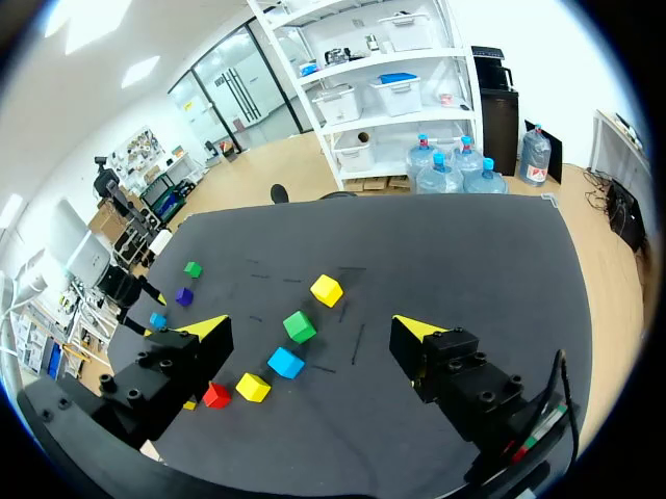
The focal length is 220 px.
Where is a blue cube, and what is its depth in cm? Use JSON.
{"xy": [285, 363], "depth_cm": 24.4}
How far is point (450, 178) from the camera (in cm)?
91.5
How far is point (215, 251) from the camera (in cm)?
53.7
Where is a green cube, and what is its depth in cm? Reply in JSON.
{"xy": [299, 327], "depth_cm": 27.4}
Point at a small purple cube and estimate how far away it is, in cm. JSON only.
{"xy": [183, 296], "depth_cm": 42.0}
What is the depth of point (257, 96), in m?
2.954
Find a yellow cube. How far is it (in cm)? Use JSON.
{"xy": [327, 290], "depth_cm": 29.7}
